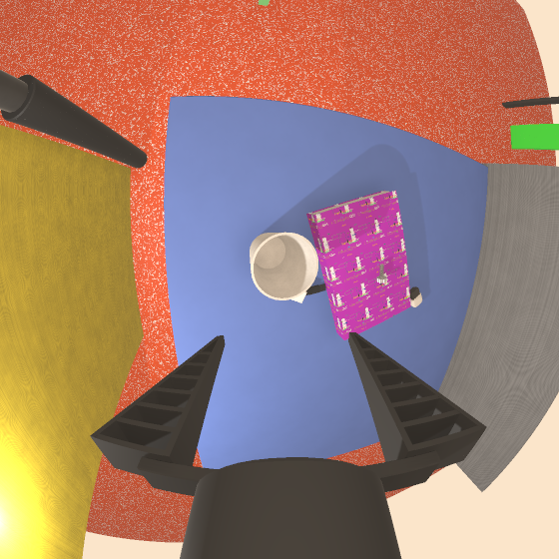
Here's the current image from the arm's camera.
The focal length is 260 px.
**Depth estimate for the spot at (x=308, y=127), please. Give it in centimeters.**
37.1cm

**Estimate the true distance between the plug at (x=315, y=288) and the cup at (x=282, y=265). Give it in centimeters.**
7.9cm

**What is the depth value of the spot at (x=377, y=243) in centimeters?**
42.6cm

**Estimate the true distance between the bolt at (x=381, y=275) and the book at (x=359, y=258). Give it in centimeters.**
5.3cm

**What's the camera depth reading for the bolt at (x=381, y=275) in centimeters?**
43.3cm

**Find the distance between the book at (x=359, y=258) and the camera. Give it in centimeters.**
42.5cm

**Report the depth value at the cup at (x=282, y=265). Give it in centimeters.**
41.5cm

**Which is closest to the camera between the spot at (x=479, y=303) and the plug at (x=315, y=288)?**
the plug at (x=315, y=288)

